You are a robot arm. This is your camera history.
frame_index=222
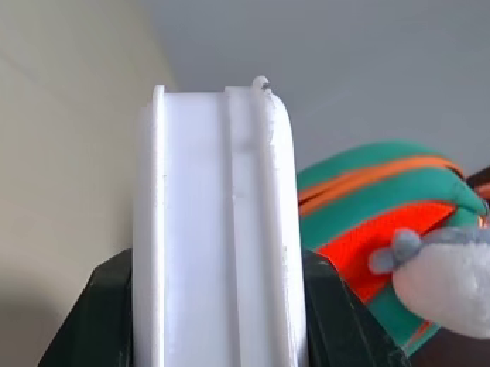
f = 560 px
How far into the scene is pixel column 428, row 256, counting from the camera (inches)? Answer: 14.5
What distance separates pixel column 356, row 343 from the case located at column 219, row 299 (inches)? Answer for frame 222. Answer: 0.9
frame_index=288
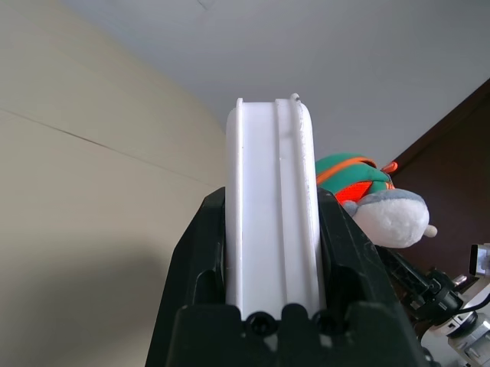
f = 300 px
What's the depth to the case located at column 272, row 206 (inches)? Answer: 3.6
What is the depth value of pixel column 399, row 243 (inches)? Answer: 13.7
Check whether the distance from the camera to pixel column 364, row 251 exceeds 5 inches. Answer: no
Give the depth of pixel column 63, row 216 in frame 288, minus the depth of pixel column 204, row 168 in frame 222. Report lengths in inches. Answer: 6.9
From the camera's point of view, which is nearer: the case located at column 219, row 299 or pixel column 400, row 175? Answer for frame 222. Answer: case located at column 219, row 299
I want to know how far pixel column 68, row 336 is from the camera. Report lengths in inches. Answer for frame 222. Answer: 3.3
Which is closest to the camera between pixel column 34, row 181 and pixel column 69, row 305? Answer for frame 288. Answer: pixel column 69, row 305
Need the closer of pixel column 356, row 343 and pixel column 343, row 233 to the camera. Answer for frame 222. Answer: pixel column 356, row 343
